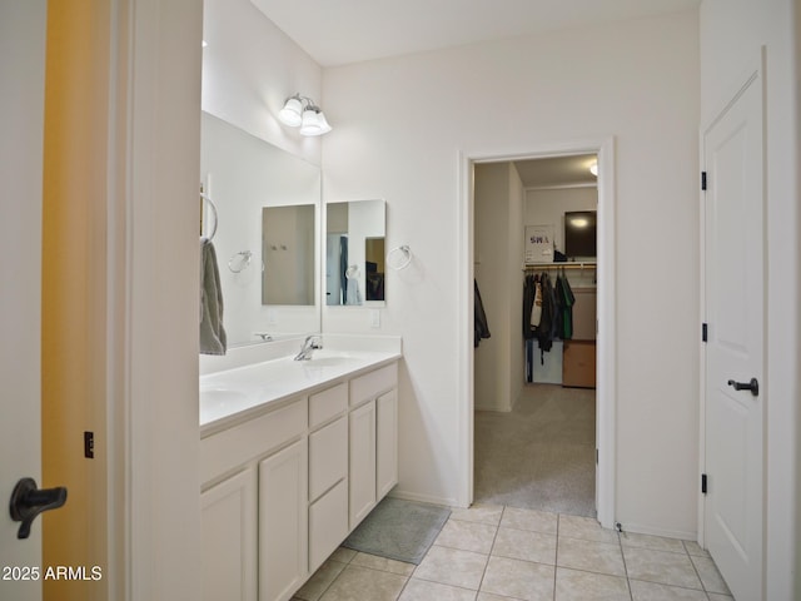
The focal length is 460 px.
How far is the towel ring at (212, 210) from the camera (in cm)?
206.6
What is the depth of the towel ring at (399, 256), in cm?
290.4
